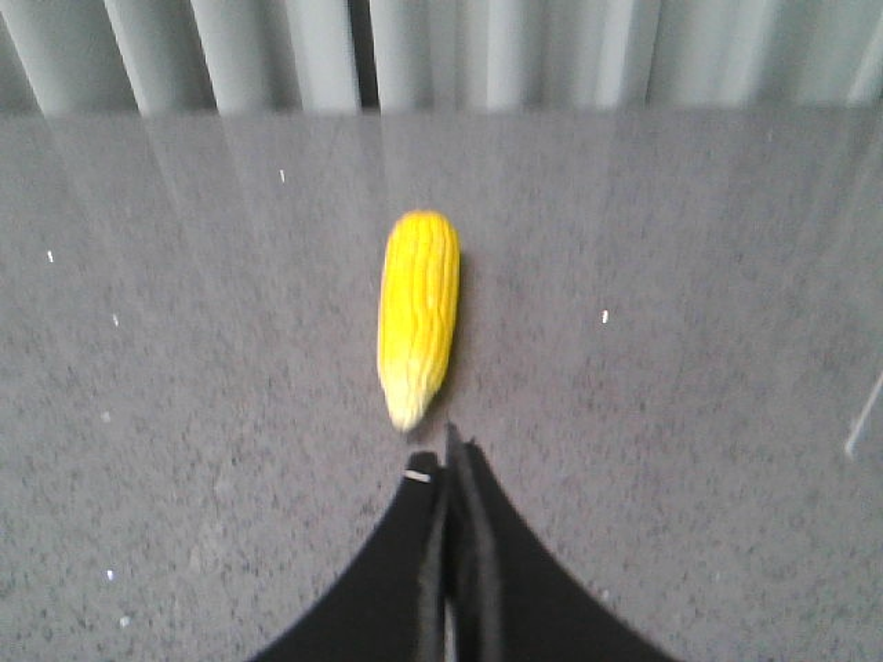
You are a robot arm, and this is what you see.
the corn near <421, 268> side-to-side offset from the gripper axis (cm): 1.5 to the left
remaining stroke from the gripper tips to the corn near <421, 268> (cm): 31.7
